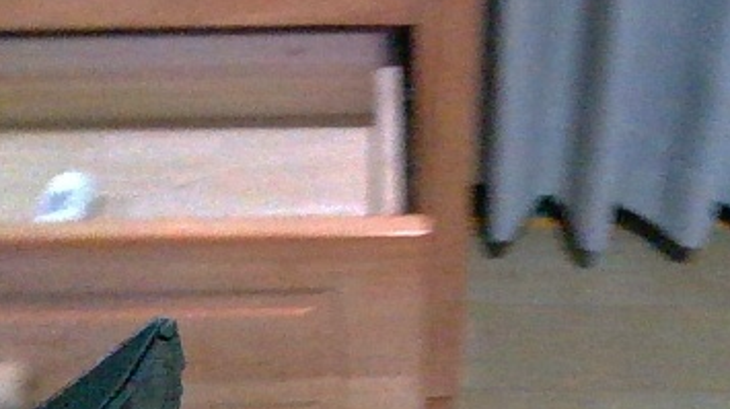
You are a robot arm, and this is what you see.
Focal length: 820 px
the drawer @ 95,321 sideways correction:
left by 6.7 inches
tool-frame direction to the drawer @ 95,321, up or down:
down
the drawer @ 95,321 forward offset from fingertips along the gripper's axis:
8.6 inches
